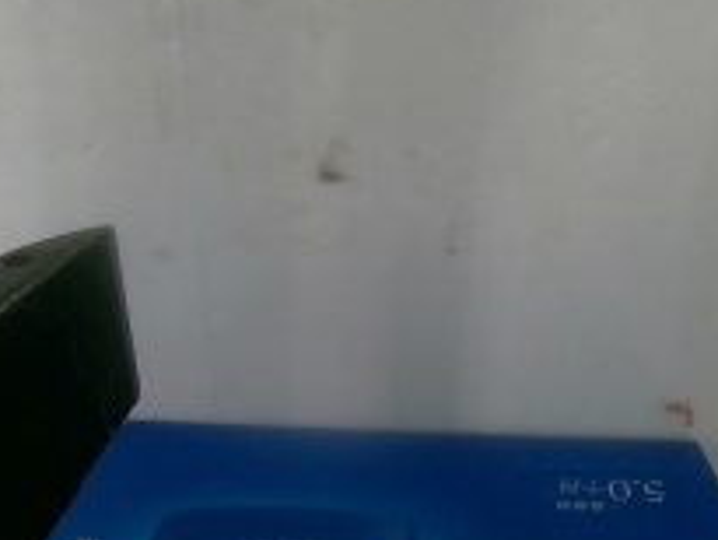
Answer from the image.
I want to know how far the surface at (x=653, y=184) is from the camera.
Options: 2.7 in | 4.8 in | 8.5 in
8.5 in
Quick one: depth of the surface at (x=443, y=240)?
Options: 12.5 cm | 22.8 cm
22.8 cm
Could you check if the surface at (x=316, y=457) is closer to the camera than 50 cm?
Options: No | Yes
Yes
